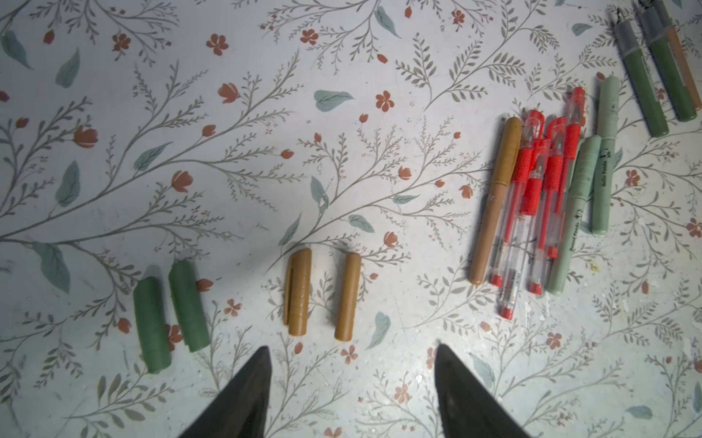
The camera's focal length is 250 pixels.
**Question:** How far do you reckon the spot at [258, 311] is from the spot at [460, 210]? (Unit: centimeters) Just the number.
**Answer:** 17.6

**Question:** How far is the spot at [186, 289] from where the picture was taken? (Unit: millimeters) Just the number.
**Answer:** 167

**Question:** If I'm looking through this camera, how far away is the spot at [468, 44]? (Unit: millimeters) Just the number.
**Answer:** 222

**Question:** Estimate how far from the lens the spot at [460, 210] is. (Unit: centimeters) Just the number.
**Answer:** 20.6

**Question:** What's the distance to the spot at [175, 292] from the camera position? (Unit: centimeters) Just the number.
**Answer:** 16.8

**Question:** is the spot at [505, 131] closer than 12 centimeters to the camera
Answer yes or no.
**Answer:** No

